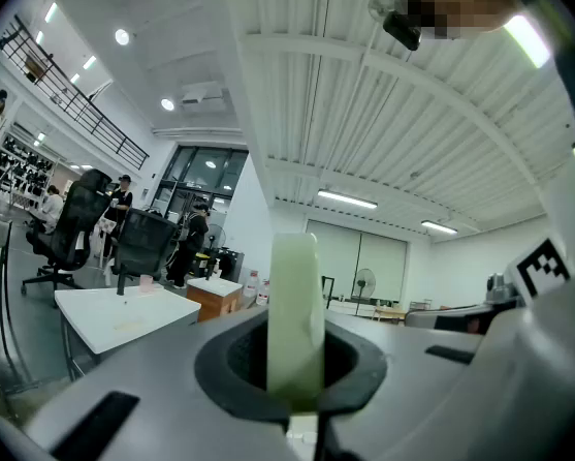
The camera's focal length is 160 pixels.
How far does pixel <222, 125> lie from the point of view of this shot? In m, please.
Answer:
4.709 metres.
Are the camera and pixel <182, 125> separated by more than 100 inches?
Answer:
Yes.
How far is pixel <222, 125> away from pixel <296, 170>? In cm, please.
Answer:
423.6 centimetres.
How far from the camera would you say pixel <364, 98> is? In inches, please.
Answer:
48.5 inches.
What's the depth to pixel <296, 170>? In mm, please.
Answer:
2618 millimetres.
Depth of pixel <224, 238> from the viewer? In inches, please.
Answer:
167.7 inches.
